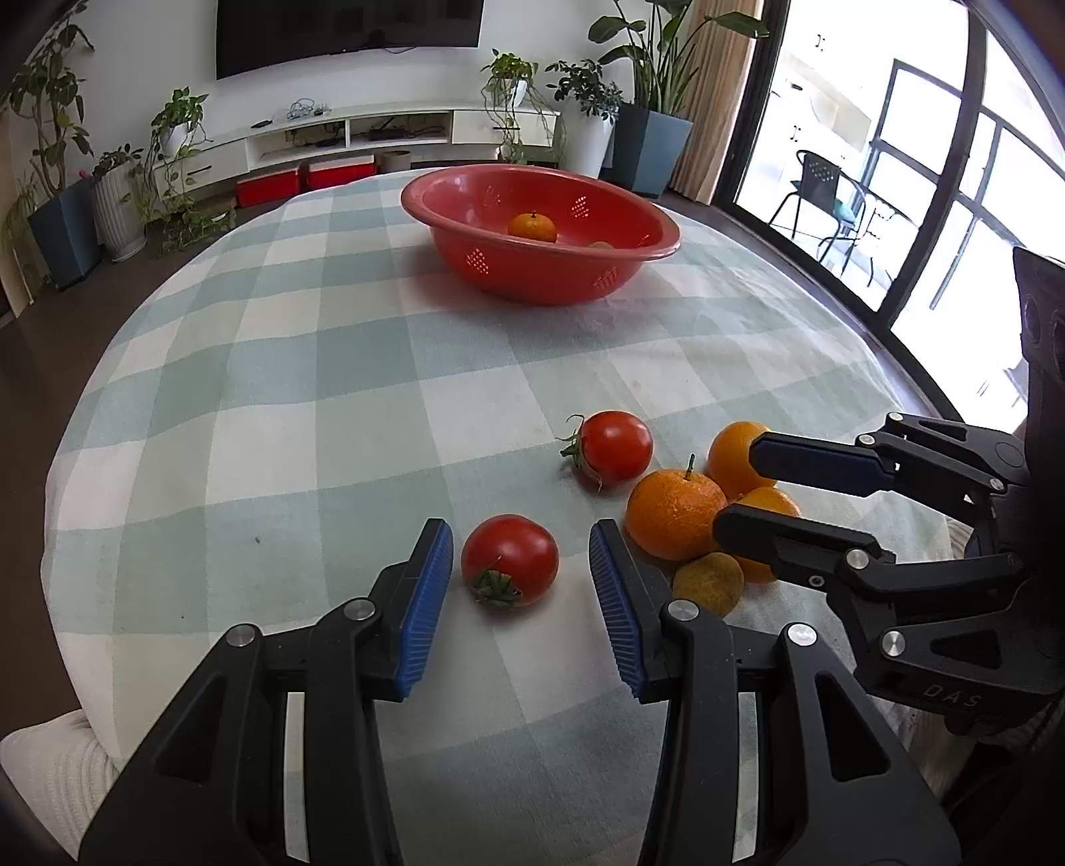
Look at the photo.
<question>What would you say the width of the red tomato at (508, 557) is, in cm? Leave out the unit.</question>
<answer>3.0</answer>
<question>Camera-to-green-and-white checked cloth range, in cm? Leave out the unit.</question>
<answer>18.5</answer>
<question>Find the distance between the green-and-white checked cloth at (312, 392) and the red bowl at (467, 206). I need it in cm. Leave out the unit.</question>
<answer>21.1</answer>
